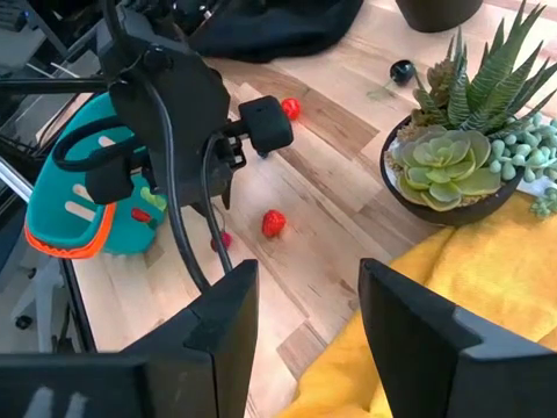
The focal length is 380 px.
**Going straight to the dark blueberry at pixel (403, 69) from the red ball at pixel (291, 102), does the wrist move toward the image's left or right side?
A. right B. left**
A.

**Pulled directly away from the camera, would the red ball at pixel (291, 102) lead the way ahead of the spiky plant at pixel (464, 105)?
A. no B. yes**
B.

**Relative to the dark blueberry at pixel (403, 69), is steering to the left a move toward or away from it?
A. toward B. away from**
B.

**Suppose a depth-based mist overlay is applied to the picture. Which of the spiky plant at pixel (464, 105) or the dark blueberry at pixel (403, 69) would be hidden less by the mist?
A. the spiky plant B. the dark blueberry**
A.

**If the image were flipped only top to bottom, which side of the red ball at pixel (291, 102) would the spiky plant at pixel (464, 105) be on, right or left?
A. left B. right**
B.

